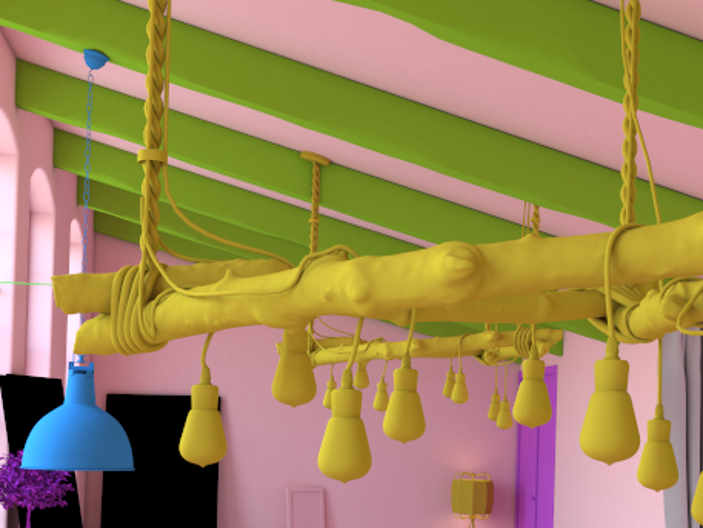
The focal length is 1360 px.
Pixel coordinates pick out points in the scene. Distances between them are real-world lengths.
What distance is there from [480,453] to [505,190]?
7951mm

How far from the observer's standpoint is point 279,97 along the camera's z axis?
22.3ft

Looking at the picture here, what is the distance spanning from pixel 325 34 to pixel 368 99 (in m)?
0.64

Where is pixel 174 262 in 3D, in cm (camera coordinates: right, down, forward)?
(-182, 0, 1436)

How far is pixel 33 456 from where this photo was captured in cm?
639

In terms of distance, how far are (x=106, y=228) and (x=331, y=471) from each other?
12.0 m

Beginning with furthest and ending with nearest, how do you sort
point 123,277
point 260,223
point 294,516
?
point 294,516 → point 260,223 → point 123,277

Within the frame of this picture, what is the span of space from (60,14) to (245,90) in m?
0.92

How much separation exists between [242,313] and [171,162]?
8009 millimetres

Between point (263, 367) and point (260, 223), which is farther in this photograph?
point (263, 367)

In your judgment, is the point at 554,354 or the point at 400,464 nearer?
the point at 554,354

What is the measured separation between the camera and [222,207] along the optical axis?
1076cm

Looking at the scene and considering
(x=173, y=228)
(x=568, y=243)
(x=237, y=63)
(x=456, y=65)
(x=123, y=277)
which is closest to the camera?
(x=568, y=243)

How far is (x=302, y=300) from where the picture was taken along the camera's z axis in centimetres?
259

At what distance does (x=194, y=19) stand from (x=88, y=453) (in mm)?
2101

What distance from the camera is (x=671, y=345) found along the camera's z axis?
870 centimetres

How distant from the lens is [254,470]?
1419cm

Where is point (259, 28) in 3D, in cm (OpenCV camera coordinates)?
(-42, -108, 649)

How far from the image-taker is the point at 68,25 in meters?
6.73

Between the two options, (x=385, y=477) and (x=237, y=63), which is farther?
(x=385, y=477)

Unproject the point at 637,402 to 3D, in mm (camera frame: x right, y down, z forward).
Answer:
(2212, 1064, 10386)

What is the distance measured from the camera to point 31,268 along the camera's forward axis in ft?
35.7
